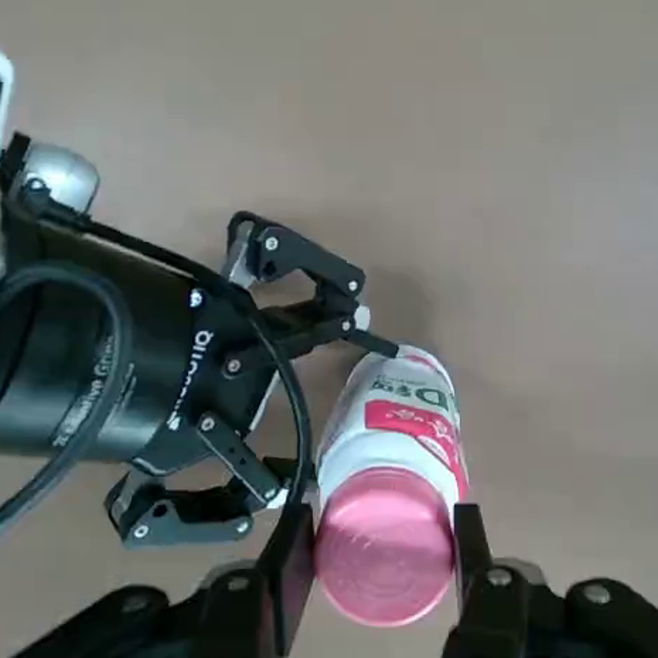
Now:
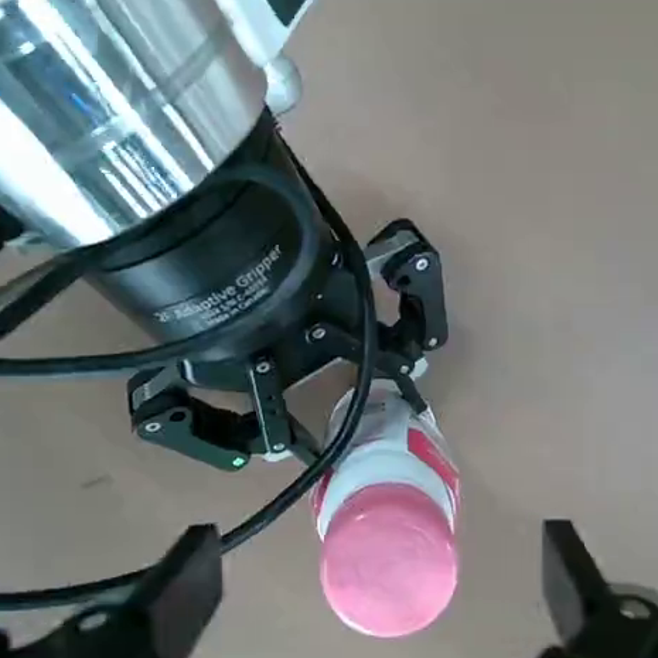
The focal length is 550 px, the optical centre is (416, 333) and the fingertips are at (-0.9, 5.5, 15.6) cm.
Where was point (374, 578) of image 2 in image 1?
[373, 573]
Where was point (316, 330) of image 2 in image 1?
[230, 364]
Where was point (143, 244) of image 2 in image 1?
out of view
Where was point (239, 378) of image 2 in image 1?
[199, 447]
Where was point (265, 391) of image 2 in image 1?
[223, 446]
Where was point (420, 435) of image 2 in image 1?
[378, 402]
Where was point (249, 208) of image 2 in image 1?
[55, 304]
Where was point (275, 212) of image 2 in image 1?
[82, 296]
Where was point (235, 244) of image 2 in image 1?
[72, 337]
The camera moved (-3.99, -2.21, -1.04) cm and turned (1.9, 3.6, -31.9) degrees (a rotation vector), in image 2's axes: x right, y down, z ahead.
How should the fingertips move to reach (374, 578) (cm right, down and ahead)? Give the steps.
In image 1: (373, 573)
Lens distortion: small
Without the rotation = (373, 573) rotated by (-1.9, -3.6, 31.9) degrees = (210, 527)
Disparity in x = 210 - 374 = -164 px
Pixels from centre = 210 - 416 = -206 px
Depth = (focal length × move right - pixels from centre × move ahead) / disparity = (550 × (-3.99) - (-206) × (-1.04)) / (-164) = (-2194.5 - 214.24) / (-164) = -2408.74 / (-164) = 14.7 cm
Right of the camera = (x - centre x) × depth / focal length = (374 - 416) × 14.7 / 550 = -1.1 cm
Down from the camera = (y - centre y) × depth / focal length = (578 - 333) × 14.7 / 550 = 6.5 cm
Offset = (right, down, depth) - fingertips = (-1.1, 6.5, 14.7) - (-0.9, 5.5, 15.6) = (-0.2, 1.0, -0.9) cm
Between the fingers? yes
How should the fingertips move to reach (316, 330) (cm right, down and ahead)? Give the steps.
In image 1: (230, 364)
Lens distortion: small
Without the rotation = (230, 364) rotated by (-1.9, -3.6, 31.9) degrees = (200, 267)
Disparity in x = 200 - 316 = -116 px
Pixels from centre = 200 - 416 = -216 px
Depth = (focal length × move right - pixels from centre × move ahead) / disparity = (550 × (-3.99) - (-216) × (-1.04)) / (-116) = (-2194.5 - 224.64) / (-116) = -2419.14 / (-116) = 20.9 cm
Right of the camera = (x - centre x) × depth / focal length = (316 - 416) × 20.9 / 550 = -3.8 cm
Down from the camera = (y - centre y) × depth / focal length = (330 - 333) × 20.9 / 550 = -0.1 cm
Offset = (right, down, depth) - fingertips = (-3.8, -0.1, 20.9) - (-0.9, 5.5, 15.6) = (-2.9, -5.6, 5.3) cm
Between the fingers? no
